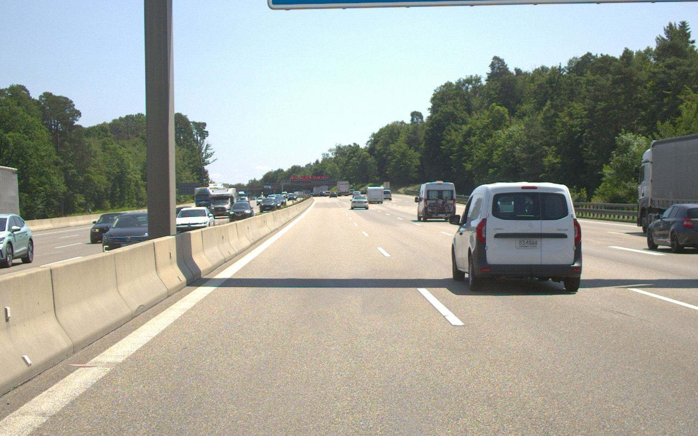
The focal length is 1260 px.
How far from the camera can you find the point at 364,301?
18.4 m

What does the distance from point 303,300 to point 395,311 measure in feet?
7.29

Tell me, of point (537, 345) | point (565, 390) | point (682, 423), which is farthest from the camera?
point (537, 345)

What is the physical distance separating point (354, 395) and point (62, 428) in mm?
2407

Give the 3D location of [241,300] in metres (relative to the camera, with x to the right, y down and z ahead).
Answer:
(-1.56, 1.19, 18.32)

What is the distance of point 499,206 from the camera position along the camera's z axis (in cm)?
1943

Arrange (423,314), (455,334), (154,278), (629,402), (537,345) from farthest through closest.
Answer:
1. (154,278)
2. (423,314)
3. (455,334)
4. (537,345)
5. (629,402)

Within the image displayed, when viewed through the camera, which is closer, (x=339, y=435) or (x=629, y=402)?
(x=339, y=435)

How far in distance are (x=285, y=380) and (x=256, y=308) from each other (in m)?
6.45

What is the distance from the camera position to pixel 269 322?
15.1 meters

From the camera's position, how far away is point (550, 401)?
30.9 ft

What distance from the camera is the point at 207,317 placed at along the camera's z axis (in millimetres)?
15649

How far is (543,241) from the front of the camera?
62.2 ft

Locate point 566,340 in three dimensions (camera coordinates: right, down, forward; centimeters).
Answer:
(233, 130, 1342)

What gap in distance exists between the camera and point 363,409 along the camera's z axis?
9025mm

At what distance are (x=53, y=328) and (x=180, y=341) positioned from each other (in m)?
1.85

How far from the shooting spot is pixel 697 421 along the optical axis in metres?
8.59

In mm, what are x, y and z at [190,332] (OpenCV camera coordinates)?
(-1768, 1266, 14034)

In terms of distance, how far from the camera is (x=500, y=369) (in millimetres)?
11181

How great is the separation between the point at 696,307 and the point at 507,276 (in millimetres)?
2775

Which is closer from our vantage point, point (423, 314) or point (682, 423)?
point (682, 423)

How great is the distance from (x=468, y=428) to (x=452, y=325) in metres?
6.64

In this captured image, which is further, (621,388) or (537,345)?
(537,345)
